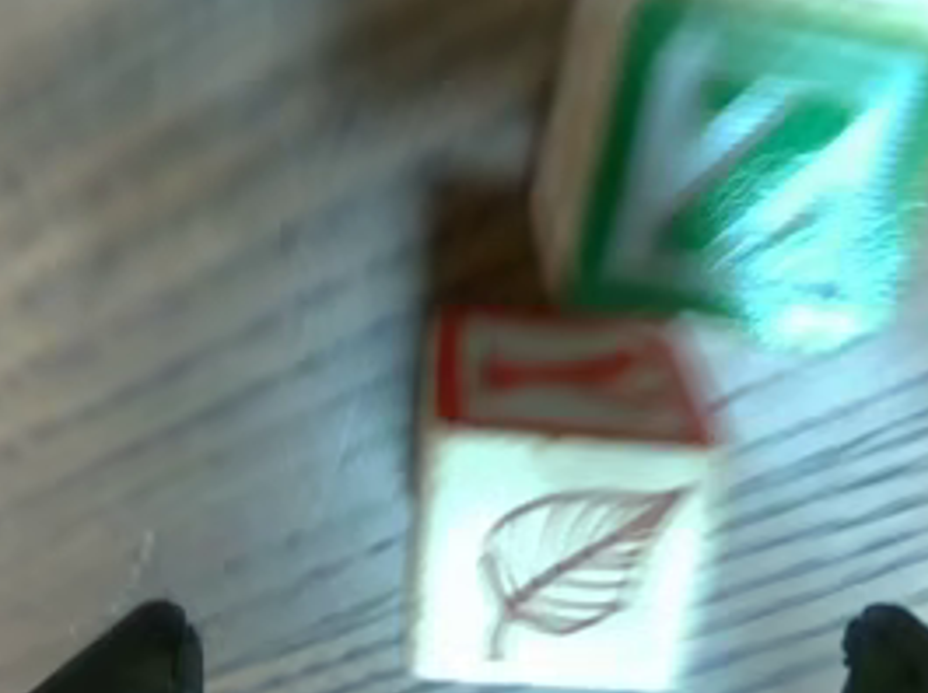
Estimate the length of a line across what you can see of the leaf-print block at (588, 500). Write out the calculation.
Real span ≈ 2.9 cm
Endpoints: (422, 491), (712, 508)
Apparent span = sqrt((712 - 422)^2 + (508 - 491)^2) = 290 px
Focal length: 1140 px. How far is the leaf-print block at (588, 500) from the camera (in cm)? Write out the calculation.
Depth = focal length * real span / apparent span = 1140 * 2.9 / 290 = 11.4 cm
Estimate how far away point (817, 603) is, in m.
0.156
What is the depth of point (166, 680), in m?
0.085
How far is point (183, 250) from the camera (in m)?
0.133
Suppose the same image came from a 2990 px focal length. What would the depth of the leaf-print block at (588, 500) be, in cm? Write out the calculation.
Depth = focal length * real span / apparent span = 2990 * 2.9 / 290 = 29.9 cm
